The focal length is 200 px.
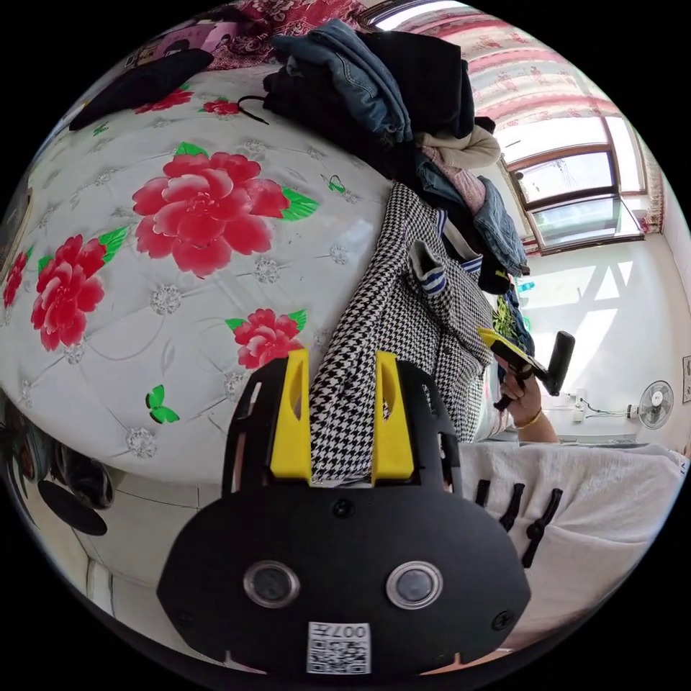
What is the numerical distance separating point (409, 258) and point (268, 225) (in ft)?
0.751

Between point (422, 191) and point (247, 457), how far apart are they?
0.651 m

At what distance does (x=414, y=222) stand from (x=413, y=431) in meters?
0.407

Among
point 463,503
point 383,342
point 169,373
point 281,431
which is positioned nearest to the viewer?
point 463,503

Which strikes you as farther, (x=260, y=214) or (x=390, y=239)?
(x=390, y=239)

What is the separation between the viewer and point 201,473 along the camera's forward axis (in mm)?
143

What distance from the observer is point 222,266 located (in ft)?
0.576

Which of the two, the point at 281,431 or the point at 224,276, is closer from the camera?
the point at 281,431

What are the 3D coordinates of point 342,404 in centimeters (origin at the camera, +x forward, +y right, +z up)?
(21.6, -0.6, -5.8)

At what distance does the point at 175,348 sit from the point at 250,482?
0.522 feet

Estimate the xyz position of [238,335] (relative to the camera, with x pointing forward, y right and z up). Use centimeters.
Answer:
(18.3, -10.7, 1.7)

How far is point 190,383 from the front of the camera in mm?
149

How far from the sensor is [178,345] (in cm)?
14.6

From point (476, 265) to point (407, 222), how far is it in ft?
0.995

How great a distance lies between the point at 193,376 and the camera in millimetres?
152

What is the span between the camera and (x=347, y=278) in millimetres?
272

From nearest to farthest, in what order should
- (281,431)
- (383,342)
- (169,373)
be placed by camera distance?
(281,431) < (169,373) < (383,342)

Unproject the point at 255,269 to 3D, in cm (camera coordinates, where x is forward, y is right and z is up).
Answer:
(19.6, -10.0, 9.0)

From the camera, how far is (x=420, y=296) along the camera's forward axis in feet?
1.124

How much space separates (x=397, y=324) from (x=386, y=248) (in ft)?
0.404

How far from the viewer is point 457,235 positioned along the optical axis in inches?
18.97

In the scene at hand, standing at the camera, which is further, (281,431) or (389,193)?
(389,193)

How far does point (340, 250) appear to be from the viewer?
0.884 ft
